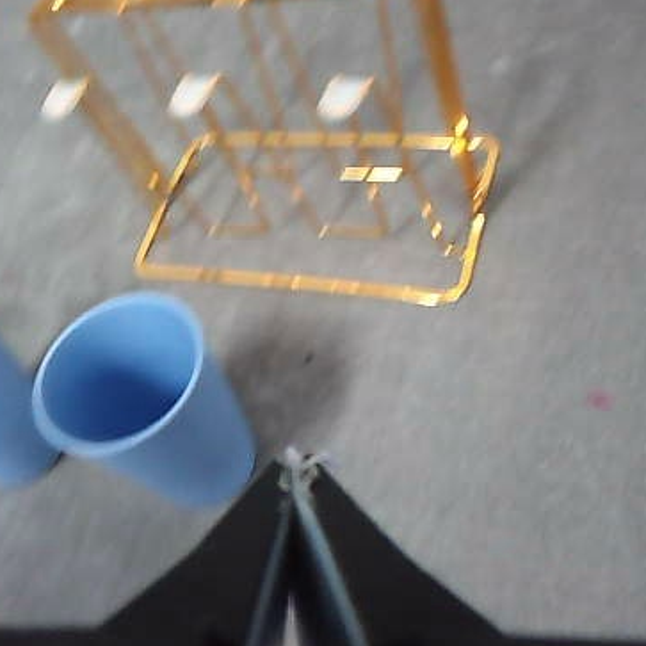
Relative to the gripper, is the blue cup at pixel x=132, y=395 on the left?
Yes
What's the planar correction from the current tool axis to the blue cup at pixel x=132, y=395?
Left by 9.0 cm, down by 11.9 cm
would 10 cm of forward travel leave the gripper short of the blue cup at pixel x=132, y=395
Yes
